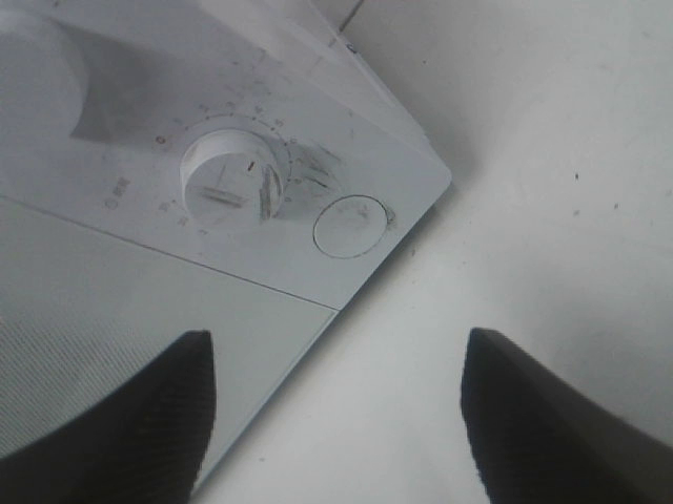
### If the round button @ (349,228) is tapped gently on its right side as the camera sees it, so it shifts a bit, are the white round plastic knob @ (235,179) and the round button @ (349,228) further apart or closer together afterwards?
closer together

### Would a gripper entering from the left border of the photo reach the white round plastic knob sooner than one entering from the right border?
yes

